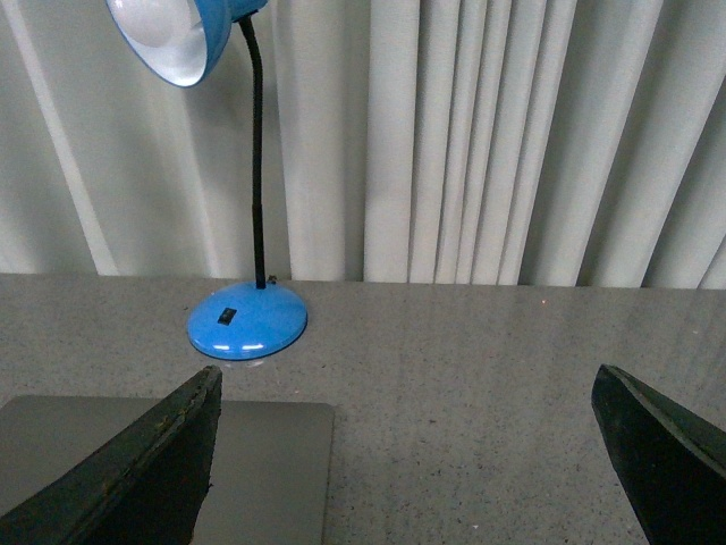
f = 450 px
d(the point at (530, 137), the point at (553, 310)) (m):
0.22
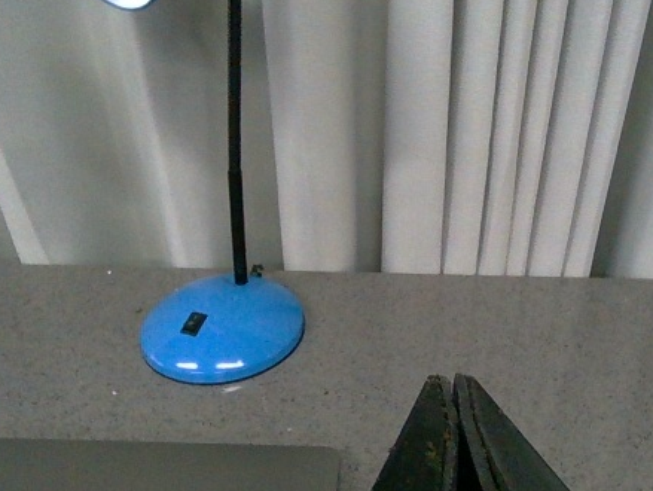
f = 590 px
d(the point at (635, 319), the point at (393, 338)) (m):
0.23
